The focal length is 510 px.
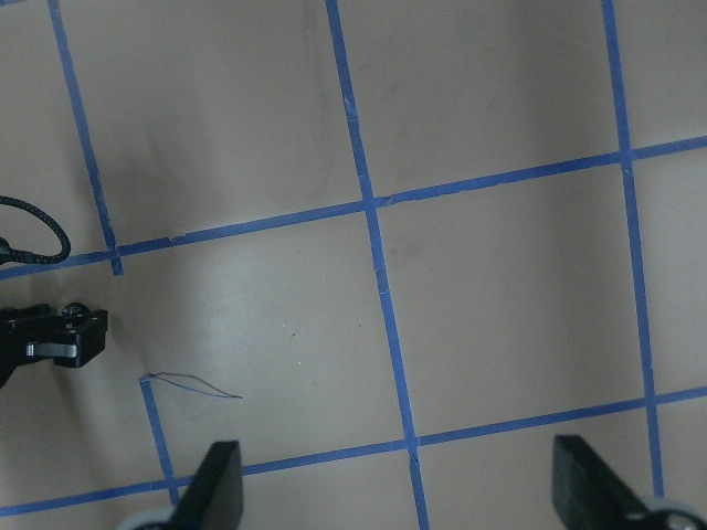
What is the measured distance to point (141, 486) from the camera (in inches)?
20.54

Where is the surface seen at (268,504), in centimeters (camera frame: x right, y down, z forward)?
(-8.9, 24.4, 52.4)

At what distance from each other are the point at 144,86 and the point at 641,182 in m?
0.461

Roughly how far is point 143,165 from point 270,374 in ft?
0.757

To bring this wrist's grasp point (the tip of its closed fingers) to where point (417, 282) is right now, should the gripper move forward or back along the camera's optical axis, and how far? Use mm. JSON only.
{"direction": "forward", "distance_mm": 327}

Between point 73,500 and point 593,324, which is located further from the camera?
point 73,500

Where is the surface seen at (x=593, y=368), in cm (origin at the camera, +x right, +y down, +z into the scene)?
(23.1, 10.0, 49.9)

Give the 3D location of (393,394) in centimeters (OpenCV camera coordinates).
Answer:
(3.7, 12.7, 50.5)

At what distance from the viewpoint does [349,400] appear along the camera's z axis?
19.92 inches

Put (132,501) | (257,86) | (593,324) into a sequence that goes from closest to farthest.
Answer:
(257,86), (593,324), (132,501)

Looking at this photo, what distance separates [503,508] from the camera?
0.522 metres

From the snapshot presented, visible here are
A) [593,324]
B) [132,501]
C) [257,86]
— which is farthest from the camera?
[132,501]

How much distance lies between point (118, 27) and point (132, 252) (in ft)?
0.662

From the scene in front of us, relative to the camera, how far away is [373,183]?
47.4 centimetres

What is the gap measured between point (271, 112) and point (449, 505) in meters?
0.423

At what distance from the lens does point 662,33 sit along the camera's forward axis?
45.2cm

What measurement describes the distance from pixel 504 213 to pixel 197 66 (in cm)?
30.9

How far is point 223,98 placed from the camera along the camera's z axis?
0.463 meters

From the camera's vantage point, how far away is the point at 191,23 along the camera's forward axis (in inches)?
17.85

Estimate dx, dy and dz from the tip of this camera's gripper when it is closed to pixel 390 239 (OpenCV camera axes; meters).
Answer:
(0.021, -0.082, 0.321)

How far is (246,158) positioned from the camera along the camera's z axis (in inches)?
18.55

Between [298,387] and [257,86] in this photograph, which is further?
[298,387]

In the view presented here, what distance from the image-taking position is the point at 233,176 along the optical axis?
18.65 inches

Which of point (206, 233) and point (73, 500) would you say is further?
point (73, 500)

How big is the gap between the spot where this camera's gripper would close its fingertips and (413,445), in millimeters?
376

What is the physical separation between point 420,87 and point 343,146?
0.283 feet

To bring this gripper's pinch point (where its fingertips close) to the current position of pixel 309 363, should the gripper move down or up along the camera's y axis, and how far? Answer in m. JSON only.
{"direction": "down", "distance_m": 0.039}
